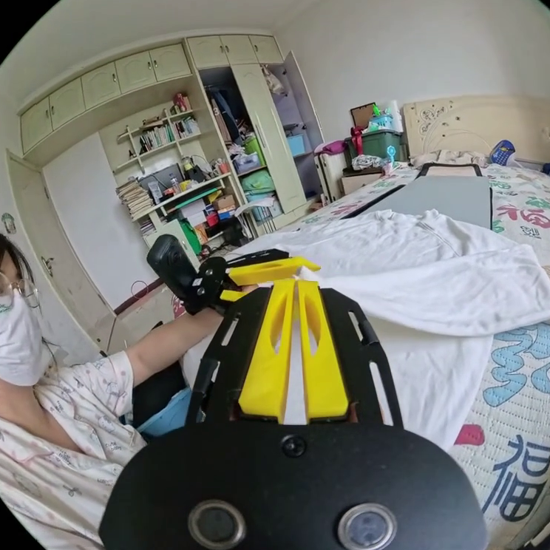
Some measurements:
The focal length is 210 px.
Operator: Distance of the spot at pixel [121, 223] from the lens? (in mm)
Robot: 2832
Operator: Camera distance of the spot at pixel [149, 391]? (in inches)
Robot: 28.9
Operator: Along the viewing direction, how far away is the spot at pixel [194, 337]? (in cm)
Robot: 45.3
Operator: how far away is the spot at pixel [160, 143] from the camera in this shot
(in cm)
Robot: 267.5
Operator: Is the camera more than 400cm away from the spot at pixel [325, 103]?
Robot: No.
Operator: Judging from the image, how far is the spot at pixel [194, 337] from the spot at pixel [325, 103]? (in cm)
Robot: 380.8
